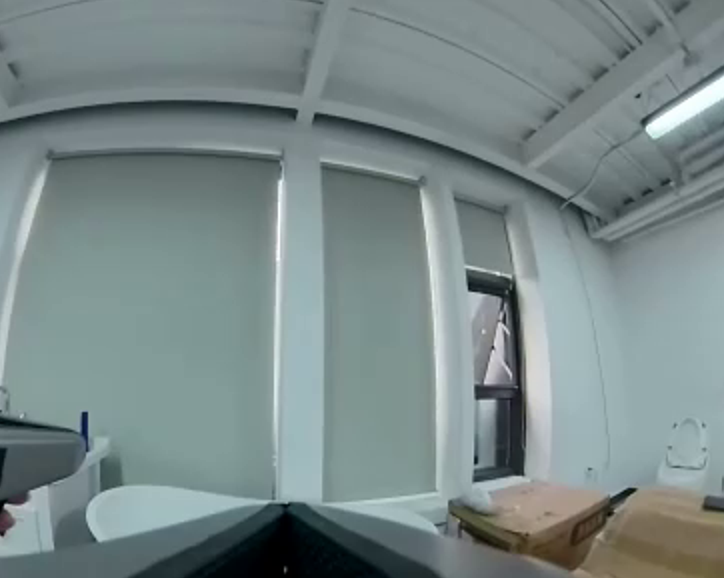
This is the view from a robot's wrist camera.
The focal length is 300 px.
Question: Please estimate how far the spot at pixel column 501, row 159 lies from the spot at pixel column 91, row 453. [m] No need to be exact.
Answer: 3.0 meters.

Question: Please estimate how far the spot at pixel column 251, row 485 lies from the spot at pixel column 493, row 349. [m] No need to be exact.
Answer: 2.0 meters.

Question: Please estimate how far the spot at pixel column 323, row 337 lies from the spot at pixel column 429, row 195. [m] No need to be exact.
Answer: 1.3 meters.

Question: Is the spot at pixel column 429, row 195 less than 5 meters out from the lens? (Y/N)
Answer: Y.

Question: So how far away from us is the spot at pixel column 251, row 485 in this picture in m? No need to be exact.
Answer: 1.2 meters.

